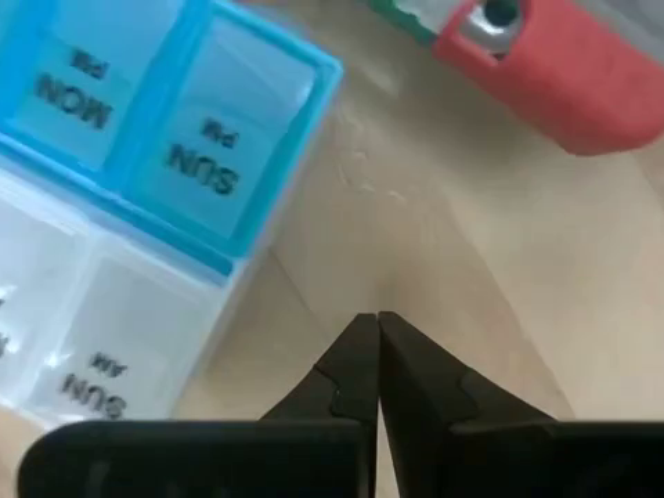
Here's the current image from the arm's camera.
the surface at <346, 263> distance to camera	4.5 in.
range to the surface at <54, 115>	3.3 in.
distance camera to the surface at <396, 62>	4.3 in.
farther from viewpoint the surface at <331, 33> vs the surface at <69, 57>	The surface at <331, 33>.
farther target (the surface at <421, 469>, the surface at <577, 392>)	The surface at <577, 392>.
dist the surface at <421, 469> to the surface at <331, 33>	3.8 in.
